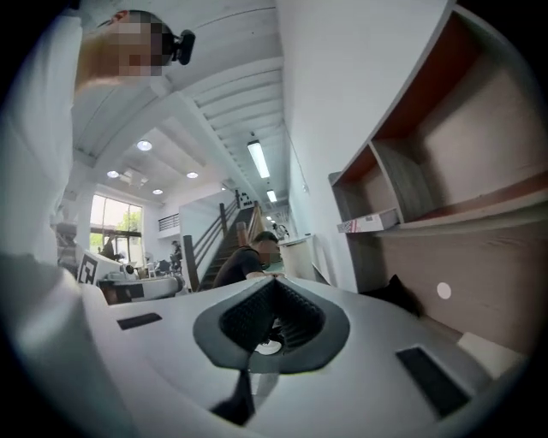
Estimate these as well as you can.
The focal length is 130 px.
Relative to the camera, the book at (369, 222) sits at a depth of 28.3 centimetres.
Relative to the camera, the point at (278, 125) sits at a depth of 199.8 centimetres.
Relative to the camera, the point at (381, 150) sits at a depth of 23.7 centimetres.
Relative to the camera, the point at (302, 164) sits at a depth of 157.6 centimetres.
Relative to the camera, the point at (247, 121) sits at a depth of 178.0 centimetres.
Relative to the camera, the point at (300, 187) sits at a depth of 214.6 centimetres.
